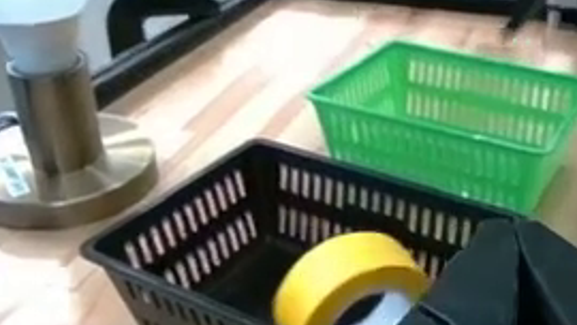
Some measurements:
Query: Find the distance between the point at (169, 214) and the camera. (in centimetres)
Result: 34.3
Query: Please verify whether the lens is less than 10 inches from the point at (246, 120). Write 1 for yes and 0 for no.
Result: 0
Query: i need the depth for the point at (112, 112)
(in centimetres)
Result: 55.8
